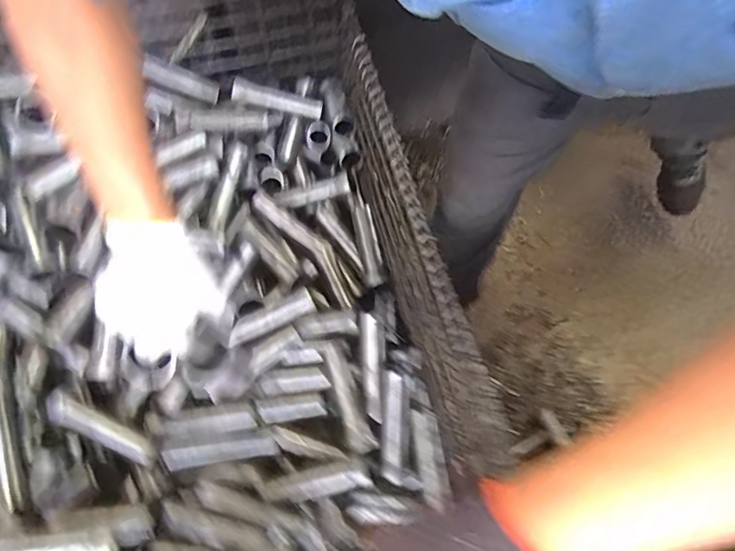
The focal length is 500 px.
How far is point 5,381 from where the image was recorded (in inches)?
31.39

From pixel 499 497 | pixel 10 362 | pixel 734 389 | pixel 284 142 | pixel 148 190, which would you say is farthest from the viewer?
pixel 284 142

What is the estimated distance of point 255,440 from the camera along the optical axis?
885mm

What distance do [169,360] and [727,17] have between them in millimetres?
469

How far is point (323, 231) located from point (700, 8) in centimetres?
87.0

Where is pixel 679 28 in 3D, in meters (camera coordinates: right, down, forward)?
(0.161, -0.128, 0.263)

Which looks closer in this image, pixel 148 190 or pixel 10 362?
pixel 148 190

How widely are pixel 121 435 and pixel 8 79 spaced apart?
0.724m

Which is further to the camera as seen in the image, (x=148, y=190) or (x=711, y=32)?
(x=148, y=190)

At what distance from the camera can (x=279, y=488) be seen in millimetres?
854

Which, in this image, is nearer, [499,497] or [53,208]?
[499,497]

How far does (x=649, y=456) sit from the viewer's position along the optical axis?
9.64 inches

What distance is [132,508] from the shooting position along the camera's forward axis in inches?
28.94

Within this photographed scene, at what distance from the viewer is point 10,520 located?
666 millimetres

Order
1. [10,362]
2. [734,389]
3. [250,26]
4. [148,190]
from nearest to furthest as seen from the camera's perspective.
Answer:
[734,389]
[148,190]
[10,362]
[250,26]

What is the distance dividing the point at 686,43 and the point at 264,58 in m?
0.894

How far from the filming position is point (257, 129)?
1049 mm

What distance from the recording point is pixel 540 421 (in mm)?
1106

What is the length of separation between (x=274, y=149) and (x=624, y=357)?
91.8 centimetres

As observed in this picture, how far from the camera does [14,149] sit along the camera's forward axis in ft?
2.757

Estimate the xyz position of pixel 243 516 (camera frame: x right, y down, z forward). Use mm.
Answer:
(-200, 386, 808)

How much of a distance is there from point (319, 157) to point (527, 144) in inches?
20.88

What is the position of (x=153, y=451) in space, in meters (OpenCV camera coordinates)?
(-0.345, 0.282, 0.807)
